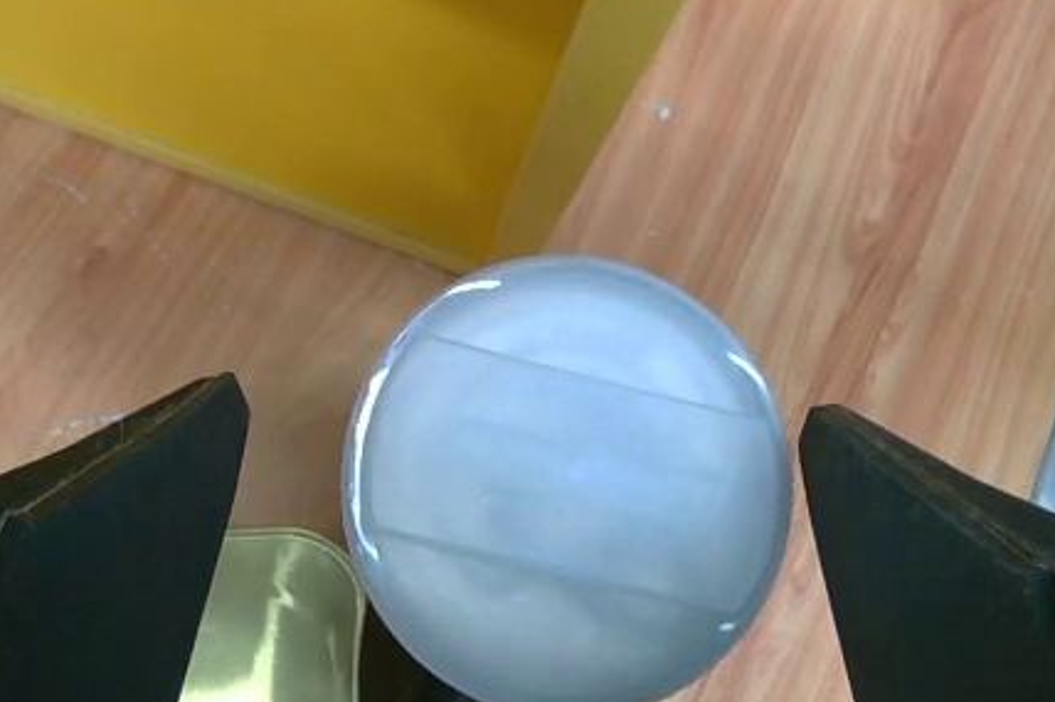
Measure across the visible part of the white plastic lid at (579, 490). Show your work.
Actual size ~ 6.4 cm
Opposite edges: (346, 490), (790, 490)
Size in the image = 790 - 346 = 444 px
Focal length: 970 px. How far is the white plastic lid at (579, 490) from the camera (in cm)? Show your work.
Distance from the camera = focal length * actual size / size in the image = 970 * 6.4 / 444 = 14.0 cm
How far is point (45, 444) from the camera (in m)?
0.240
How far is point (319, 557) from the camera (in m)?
0.196
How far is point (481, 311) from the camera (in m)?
0.141
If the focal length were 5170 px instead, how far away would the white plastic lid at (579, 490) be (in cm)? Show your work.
Distance from the camera = focal length * actual size / size in the image = 5170 * 6.4 / 444 = 74.5 cm
